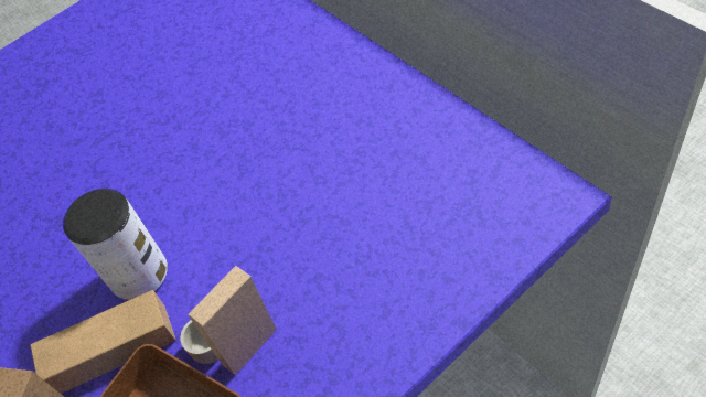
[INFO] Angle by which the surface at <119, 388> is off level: 90°
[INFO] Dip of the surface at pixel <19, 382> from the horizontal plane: 1°
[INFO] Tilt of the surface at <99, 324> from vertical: 90°
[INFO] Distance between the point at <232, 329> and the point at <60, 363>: 7 inches
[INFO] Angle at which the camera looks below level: 54°
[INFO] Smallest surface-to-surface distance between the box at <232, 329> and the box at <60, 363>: 2 inches
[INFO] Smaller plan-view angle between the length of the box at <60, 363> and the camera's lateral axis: 24°
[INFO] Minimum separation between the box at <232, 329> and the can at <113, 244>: 5 inches
